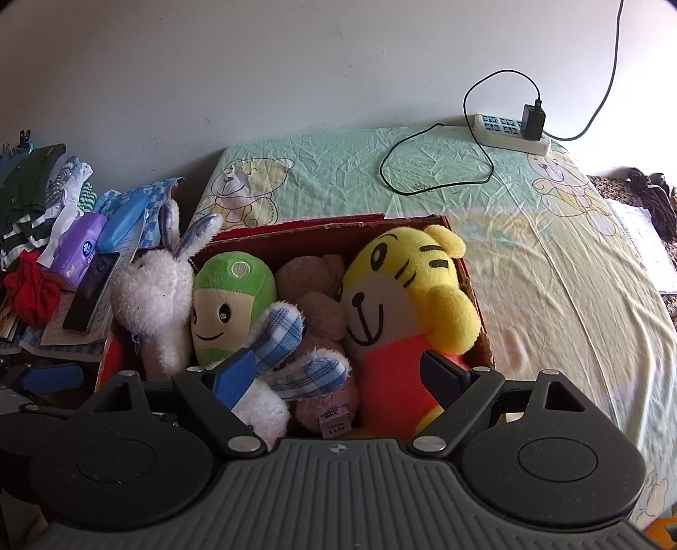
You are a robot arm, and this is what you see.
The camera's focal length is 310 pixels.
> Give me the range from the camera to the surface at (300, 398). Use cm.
19.0
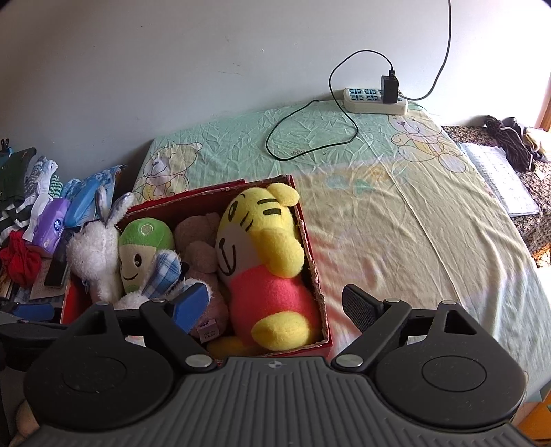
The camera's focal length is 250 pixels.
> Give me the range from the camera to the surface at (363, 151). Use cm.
49.6
